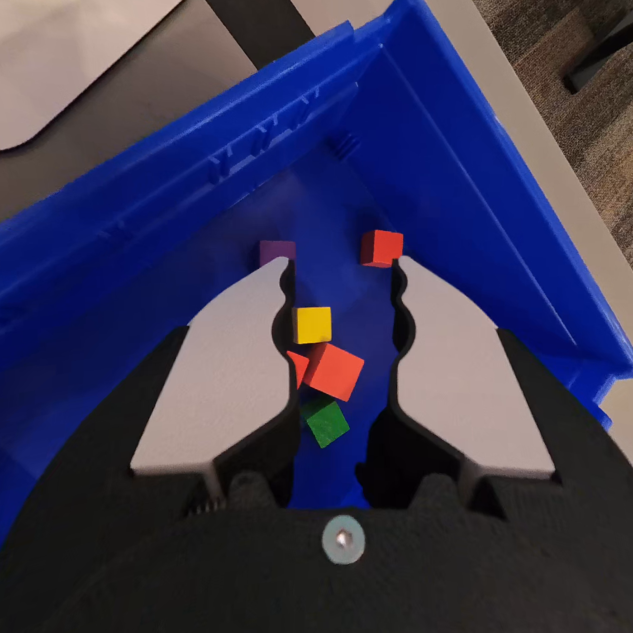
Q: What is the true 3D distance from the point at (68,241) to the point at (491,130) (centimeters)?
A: That's roughly 16.7 cm.
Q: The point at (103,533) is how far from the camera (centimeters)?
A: It's roughly 5.9 cm from the lens.
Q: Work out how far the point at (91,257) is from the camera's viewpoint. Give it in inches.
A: Estimated at 5.5 in.
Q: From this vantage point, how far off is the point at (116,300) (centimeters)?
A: Roughly 19.7 cm from the viewpoint.
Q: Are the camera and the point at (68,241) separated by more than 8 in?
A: No.
